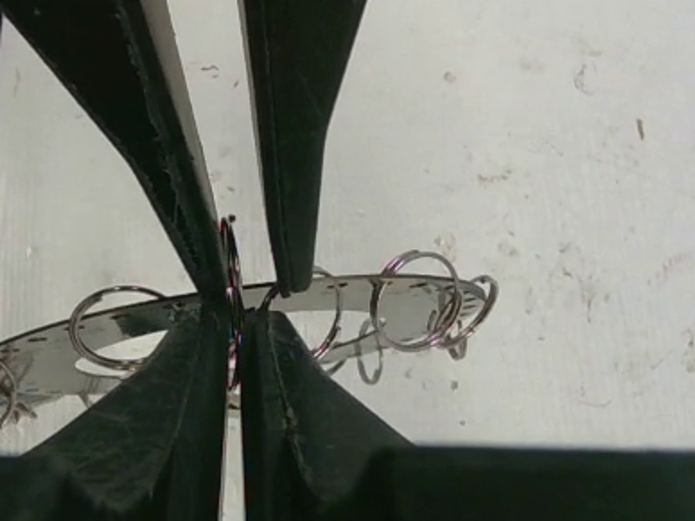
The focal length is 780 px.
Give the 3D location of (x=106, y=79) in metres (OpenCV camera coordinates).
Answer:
(-0.031, -0.024, 0.098)

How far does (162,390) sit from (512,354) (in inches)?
12.25

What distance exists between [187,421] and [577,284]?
0.347 meters

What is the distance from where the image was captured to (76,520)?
0.134 feet

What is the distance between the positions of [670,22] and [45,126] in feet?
1.188

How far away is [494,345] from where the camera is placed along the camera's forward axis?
39.1cm

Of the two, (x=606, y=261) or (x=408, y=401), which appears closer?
(x=408, y=401)

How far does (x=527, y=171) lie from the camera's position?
424 mm

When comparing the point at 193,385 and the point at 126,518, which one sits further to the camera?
the point at 193,385

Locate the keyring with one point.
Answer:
(114,327)

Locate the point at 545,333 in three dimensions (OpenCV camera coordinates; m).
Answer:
(0.095, 0.035, 0.399)

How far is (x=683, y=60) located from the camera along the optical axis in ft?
1.546

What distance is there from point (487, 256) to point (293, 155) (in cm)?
29.9

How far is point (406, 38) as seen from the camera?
43.3 centimetres

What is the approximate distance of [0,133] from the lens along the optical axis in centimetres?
36.3

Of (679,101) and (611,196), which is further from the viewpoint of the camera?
(679,101)

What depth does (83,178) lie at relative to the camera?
366 millimetres

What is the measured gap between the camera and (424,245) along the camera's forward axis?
39.8 centimetres
